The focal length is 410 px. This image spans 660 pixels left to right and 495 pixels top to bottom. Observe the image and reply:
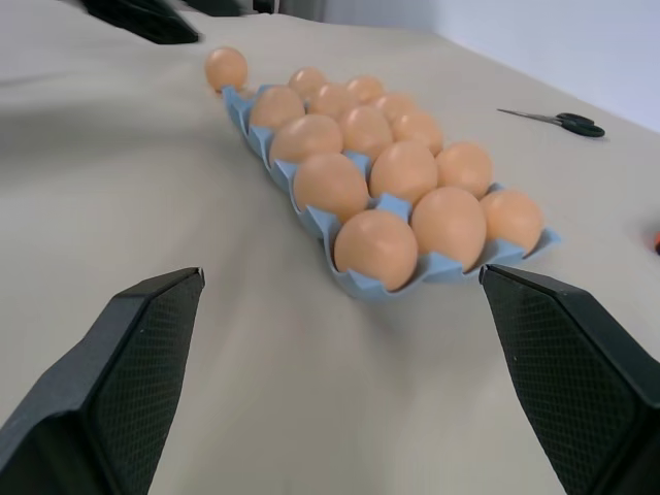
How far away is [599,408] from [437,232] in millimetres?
150

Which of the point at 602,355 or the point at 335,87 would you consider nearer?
the point at 602,355

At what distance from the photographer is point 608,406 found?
0.060m

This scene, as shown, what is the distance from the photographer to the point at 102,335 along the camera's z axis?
0.210ft

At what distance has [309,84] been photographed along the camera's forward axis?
33.2cm

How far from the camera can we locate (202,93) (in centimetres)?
38.5

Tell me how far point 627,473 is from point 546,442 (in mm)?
17

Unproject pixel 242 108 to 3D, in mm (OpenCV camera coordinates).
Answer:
(-60, -100, 294)

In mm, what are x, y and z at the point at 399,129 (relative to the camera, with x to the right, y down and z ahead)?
(53, -84, 290)

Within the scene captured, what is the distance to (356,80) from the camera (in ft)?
1.163

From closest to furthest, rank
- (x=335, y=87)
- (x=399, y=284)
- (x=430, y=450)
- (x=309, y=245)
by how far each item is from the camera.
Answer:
(x=430, y=450) < (x=399, y=284) < (x=309, y=245) < (x=335, y=87)

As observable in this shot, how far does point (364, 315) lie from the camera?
0.665 feet

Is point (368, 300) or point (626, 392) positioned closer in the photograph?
point (626, 392)

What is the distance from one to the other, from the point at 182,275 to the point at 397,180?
169 millimetres

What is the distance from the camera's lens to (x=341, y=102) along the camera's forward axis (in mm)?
304

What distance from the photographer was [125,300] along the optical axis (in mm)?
72

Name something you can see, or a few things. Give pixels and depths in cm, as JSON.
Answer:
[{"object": "scissors", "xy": [556, 121], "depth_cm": 50.8}]
